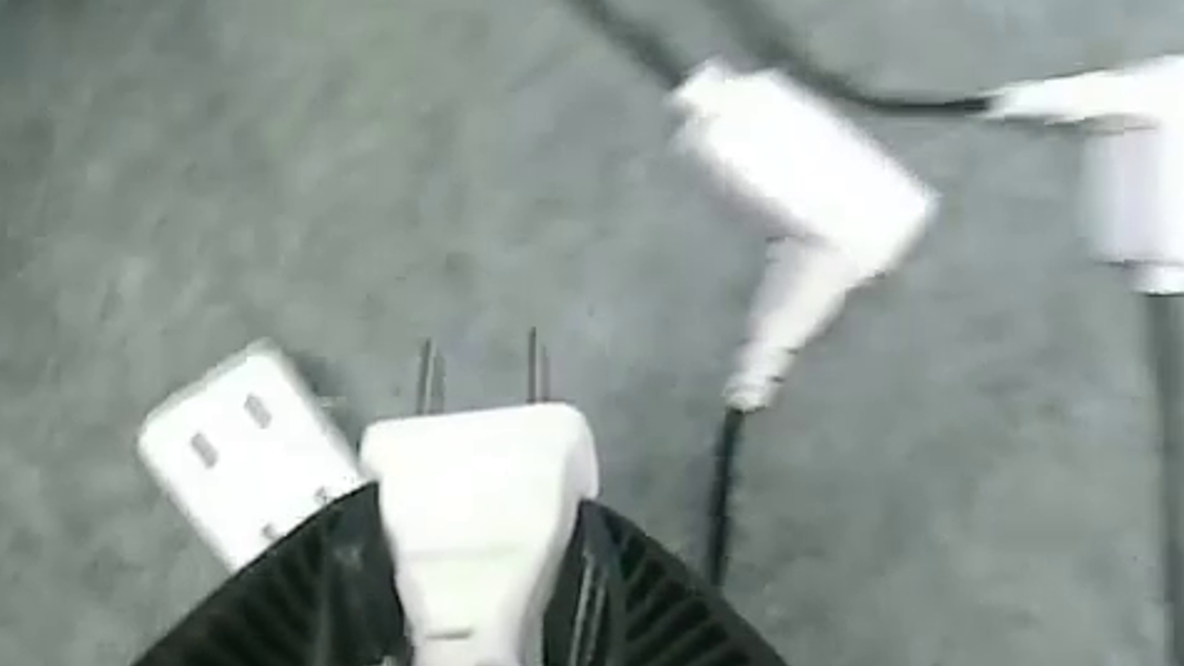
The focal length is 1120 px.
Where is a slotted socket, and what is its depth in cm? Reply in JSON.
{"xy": [248, 440], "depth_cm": 22.2}
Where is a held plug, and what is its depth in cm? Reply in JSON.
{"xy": [479, 482], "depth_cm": 13.0}
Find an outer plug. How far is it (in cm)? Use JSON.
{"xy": [1175, 160], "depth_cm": 26.7}
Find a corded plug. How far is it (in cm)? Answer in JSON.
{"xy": [806, 183], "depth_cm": 23.3}
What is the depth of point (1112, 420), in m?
0.284
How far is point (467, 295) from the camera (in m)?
0.235
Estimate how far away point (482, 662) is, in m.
0.119
